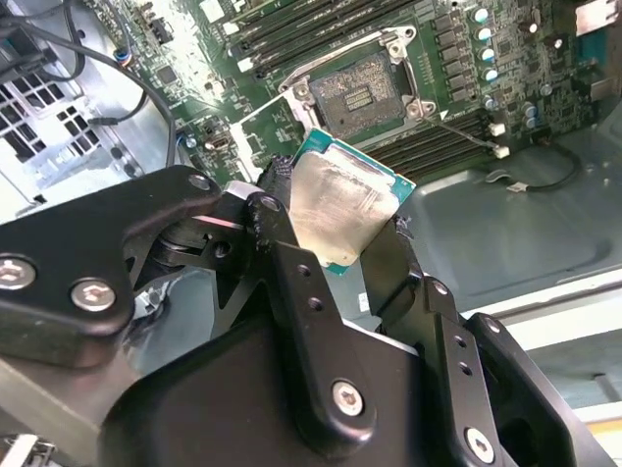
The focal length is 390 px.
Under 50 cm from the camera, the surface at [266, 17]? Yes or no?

Yes.

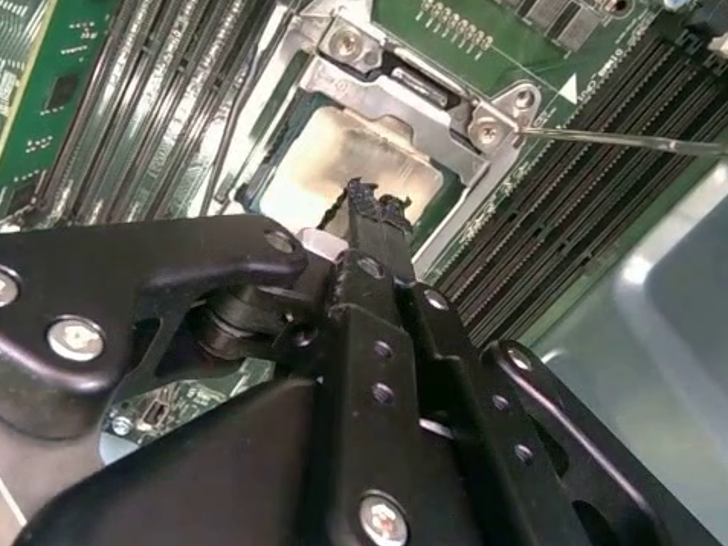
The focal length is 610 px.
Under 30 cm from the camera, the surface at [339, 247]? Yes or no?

Yes.

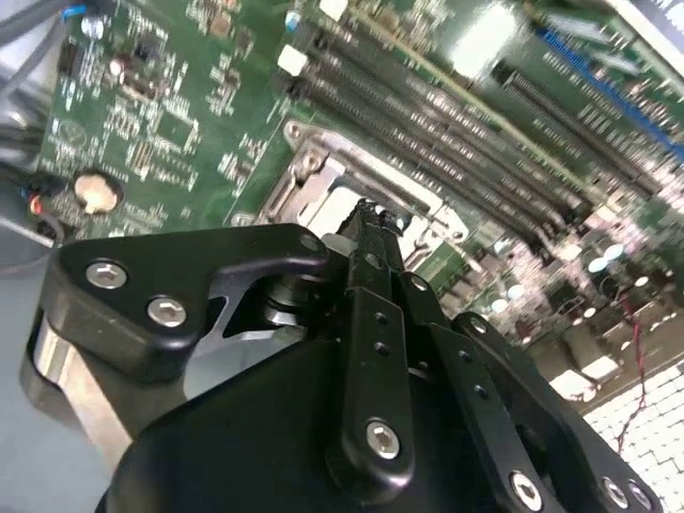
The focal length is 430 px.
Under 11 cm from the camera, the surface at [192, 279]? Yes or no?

Yes.

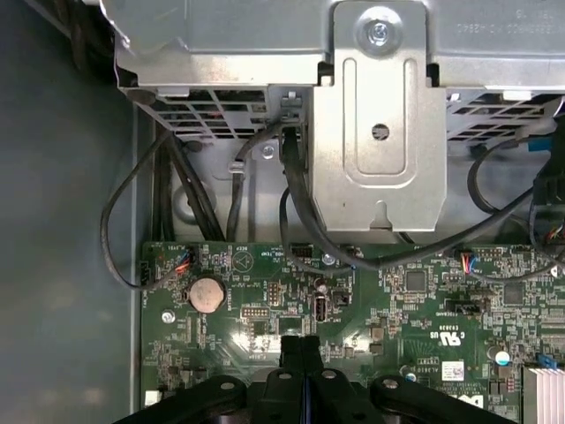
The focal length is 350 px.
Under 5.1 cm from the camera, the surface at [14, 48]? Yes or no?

No.

